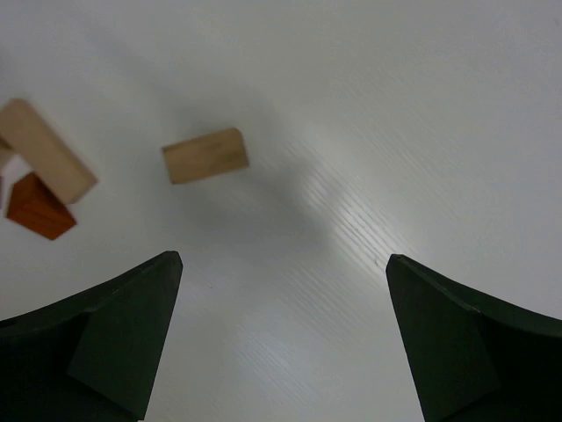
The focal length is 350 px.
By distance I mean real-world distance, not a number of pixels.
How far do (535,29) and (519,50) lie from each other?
0.020 metres

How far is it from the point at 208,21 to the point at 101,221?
189mm

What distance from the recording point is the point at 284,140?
285 mm

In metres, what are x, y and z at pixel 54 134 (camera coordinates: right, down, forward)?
(-0.194, -0.067, 0.284)

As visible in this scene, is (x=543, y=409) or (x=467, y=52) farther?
(x=467, y=52)

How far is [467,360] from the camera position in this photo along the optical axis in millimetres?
86

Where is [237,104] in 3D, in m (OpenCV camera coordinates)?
(-0.041, -0.091, 0.283)

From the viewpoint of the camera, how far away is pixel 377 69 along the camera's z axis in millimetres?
278

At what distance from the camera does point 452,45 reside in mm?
276

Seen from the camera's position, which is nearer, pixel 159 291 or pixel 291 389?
pixel 159 291

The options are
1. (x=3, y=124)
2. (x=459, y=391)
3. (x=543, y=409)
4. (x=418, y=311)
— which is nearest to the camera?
(x=543, y=409)

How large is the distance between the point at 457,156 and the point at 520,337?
0.249m

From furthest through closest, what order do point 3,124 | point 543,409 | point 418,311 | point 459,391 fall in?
point 3,124 > point 418,311 > point 459,391 > point 543,409

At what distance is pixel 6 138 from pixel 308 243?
0.260m

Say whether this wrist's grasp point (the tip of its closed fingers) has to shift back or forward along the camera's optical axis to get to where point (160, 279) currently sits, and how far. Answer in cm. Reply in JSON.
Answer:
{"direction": "back", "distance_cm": 2.0}

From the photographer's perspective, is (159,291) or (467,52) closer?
(159,291)

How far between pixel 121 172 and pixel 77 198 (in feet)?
0.137

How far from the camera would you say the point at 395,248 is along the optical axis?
0.293 metres

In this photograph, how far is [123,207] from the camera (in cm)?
29.3

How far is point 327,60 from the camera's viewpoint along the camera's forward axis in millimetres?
278

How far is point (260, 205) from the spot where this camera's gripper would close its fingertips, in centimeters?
14.7

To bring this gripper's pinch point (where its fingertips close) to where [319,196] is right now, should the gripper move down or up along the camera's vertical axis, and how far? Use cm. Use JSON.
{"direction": "up", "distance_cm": 3.7}

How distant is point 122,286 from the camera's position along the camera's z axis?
0.344ft

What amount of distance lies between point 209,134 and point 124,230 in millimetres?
116

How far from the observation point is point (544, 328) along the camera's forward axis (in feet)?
0.236

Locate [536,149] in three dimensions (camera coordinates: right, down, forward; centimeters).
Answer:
(20.7, -5.5, 28.3)

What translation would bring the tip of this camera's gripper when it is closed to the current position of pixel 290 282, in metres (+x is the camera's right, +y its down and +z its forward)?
(0.005, 0.036, 0.149)
